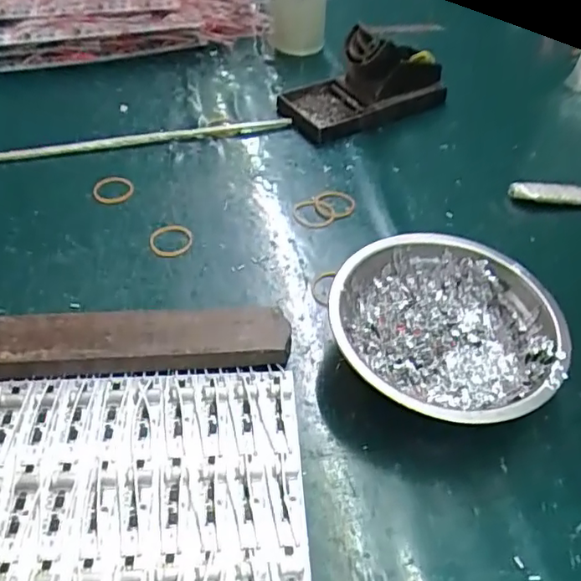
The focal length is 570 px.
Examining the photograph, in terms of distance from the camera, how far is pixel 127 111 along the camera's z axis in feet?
1.684

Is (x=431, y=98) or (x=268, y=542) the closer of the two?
(x=268, y=542)

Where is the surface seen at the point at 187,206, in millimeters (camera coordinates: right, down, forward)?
(-77, -63, 423)

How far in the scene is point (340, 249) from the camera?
1.283 ft

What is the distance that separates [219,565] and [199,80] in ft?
1.433

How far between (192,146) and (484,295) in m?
0.267

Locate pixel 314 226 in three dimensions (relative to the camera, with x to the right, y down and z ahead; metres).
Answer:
(0.017, -0.046, 0.407)

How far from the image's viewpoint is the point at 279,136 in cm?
48.7

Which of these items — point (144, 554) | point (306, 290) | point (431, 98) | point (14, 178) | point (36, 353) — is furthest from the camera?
point (431, 98)

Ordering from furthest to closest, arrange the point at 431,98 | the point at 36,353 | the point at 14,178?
the point at 431,98
the point at 14,178
the point at 36,353

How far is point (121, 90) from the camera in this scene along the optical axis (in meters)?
0.530

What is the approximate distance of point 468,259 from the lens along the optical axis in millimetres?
342

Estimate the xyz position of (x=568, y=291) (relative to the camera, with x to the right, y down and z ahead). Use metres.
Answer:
(0.189, 0.001, 0.383)

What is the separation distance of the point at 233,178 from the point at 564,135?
39.2 centimetres

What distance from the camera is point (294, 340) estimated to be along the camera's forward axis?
1.105 feet

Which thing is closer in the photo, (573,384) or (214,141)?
(573,384)

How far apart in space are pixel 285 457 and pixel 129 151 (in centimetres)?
30.0

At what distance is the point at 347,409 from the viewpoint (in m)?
0.313

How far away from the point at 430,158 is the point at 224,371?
0.803 ft

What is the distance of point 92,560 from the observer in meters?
0.254

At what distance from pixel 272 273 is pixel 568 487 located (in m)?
0.209

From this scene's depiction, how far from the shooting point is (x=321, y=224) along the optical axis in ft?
1.337

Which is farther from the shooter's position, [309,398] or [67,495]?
[309,398]
